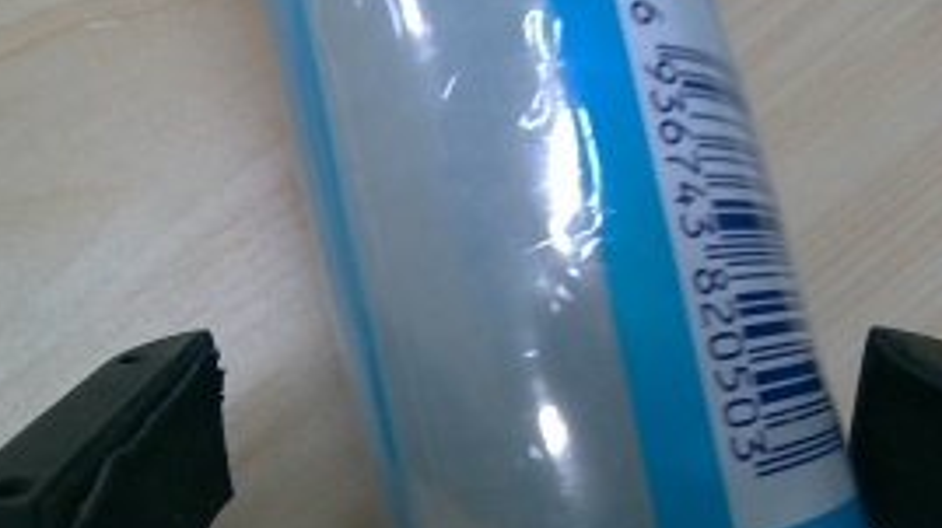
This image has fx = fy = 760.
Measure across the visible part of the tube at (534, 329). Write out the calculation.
Real size ≈ 4.9 cm
Edge pixels: (358, 374), (790, 266)
Size in the image = √((790 - 358)² + (374 - 266)²) = 445 px
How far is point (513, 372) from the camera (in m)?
0.076
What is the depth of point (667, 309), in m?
0.074
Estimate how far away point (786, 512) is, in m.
0.074
